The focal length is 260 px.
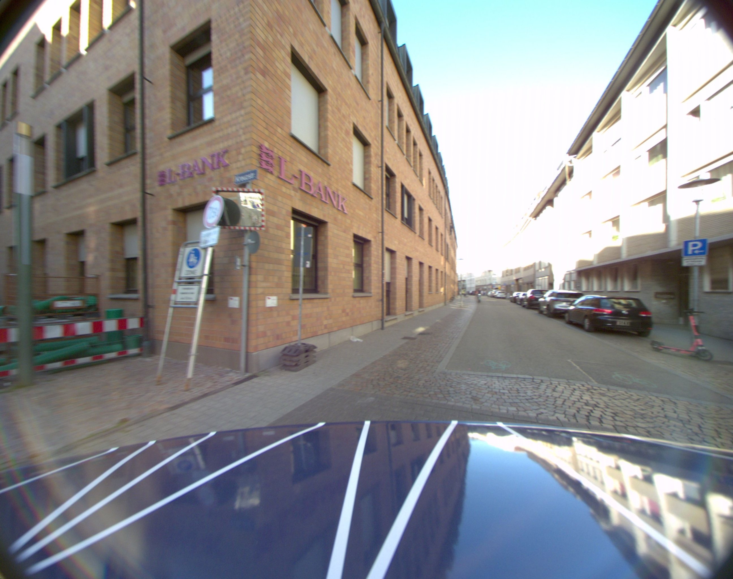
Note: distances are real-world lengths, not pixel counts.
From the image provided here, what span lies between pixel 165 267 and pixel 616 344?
1298 cm

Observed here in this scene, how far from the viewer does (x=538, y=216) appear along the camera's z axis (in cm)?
3425

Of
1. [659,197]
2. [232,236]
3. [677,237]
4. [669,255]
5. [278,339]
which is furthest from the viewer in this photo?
[659,197]

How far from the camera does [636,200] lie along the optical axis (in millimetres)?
12375

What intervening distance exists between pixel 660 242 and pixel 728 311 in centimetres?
393

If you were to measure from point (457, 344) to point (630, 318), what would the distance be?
6565mm

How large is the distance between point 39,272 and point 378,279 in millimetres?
13131

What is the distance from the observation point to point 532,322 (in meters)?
12.7

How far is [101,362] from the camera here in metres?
5.55

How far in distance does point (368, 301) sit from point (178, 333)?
5849 mm

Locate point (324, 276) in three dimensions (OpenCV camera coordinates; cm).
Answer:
(-123, -46, 723)

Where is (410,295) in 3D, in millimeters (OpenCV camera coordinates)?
(2544, 163, 15445)

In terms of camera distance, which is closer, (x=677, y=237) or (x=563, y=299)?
(x=677, y=237)

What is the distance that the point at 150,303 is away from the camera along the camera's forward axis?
628 centimetres

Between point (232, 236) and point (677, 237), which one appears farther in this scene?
point (677, 237)

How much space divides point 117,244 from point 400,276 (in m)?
10.6

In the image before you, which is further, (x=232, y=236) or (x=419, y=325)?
(x=419, y=325)

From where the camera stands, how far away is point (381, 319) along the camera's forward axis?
10784 mm

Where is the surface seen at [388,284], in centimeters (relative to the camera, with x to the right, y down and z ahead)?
(101, -40, 1269)

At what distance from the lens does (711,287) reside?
359 inches

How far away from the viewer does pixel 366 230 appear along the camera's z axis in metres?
9.48

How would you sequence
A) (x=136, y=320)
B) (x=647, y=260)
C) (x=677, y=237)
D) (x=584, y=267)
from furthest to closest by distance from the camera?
(x=584, y=267) > (x=647, y=260) > (x=677, y=237) > (x=136, y=320)

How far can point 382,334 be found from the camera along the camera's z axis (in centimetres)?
990
